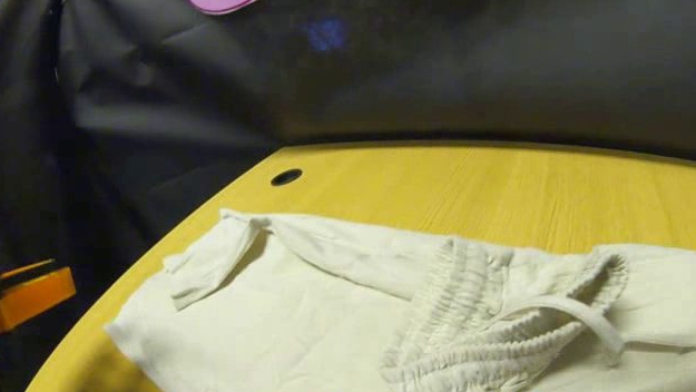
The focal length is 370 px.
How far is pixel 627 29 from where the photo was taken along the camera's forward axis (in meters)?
0.297

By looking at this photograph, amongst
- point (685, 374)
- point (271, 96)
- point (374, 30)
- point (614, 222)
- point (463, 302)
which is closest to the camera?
point (685, 374)

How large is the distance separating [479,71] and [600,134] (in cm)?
19.6

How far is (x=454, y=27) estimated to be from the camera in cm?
43.0

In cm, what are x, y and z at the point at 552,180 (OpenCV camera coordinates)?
(24.9, -3.1, 39.1)

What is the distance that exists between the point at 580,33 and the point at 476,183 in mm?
272

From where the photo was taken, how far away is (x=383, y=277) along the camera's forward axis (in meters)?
0.308

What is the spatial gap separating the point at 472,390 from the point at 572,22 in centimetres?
46.8

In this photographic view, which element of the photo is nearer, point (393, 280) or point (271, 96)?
point (393, 280)

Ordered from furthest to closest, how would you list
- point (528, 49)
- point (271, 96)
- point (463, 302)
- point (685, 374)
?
point (271, 96), point (528, 49), point (463, 302), point (685, 374)

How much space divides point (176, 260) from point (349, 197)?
0.910 feet

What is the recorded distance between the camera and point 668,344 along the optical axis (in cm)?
12.6

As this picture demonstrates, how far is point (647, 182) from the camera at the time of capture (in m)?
0.328

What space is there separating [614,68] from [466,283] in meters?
0.382

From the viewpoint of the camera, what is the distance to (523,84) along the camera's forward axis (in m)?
0.426

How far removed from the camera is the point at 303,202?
1.793 feet

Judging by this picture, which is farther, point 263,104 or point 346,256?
point 263,104

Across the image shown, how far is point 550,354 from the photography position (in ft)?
0.481

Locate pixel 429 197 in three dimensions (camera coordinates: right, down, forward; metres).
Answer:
(0.101, 0.001, 0.439)

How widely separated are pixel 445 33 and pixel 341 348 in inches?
18.02

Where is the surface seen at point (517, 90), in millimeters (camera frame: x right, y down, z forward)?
(221, -176, 437)

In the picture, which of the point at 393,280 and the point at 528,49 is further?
the point at 528,49

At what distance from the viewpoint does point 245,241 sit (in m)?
0.424
